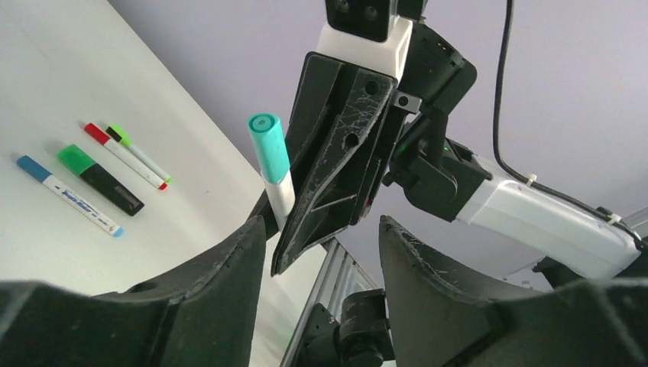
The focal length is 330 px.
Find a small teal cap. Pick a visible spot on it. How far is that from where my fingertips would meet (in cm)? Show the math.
Where the fingertips would meet: pixel (322, 223), depth ≈ 14.9 cm
Small teal cap: pixel (264, 122), depth ≈ 11.9 cm
Ahead = object depth - fingertip depth = 11.9 - 14.9 = -3.0 cm
Right of the fingertips ≈ -2.1 cm
Down from the fingertips ≈ -4.0 cm
Distance = √(ahead² + right² + down²) = √((-3.0)² + (-2.1)² + (-4.0)²) = 5.4 cm
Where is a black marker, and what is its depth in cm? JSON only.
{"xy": [77, 160], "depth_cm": 37.3}
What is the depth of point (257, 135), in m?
0.118
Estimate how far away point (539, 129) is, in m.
0.599
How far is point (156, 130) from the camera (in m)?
0.523
